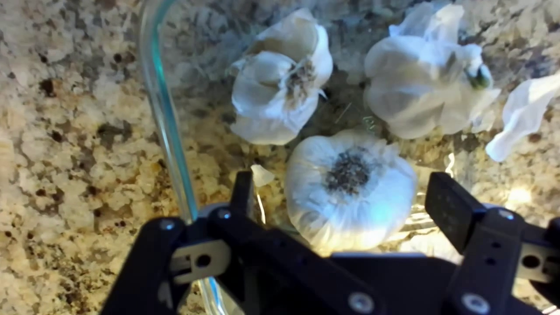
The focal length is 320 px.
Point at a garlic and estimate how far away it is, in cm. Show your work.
Position in the image: (351, 180)
Edges: (285, 194), (415, 186)
Size in pixels = √((415 - 285)² + (194 - 186)²) = 130 px
Physical size ≈ 6.1 cm
Depth = focal length · physical size / size in pixels = 320 · 6.1 / 130 = 15.0 cm
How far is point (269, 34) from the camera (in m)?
0.149
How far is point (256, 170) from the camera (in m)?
0.188
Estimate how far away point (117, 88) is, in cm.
18.1
